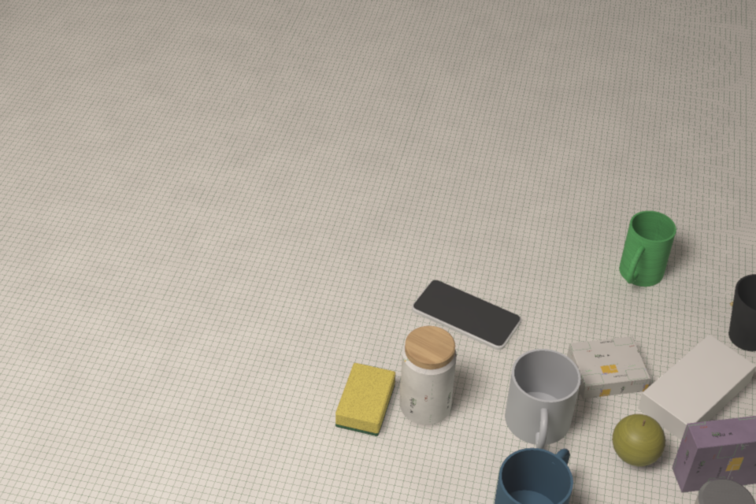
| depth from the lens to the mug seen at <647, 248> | 1.7 meters |
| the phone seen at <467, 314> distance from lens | 1.7 meters |
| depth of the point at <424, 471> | 1.5 meters |
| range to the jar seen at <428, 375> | 1.5 meters |
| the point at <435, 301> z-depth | 1.7 meters |
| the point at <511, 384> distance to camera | 1.5 meters |
